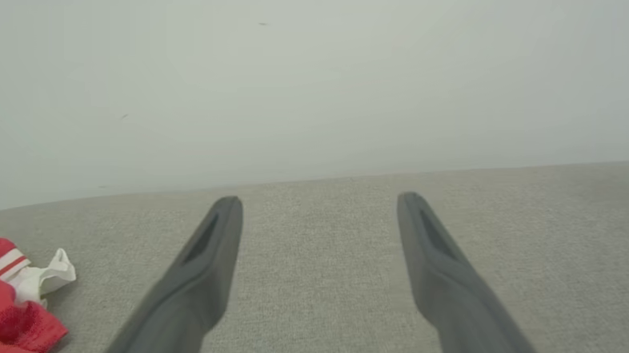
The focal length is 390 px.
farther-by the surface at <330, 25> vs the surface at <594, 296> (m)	0.27
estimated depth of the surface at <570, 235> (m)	0.33
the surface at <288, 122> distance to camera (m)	0.59
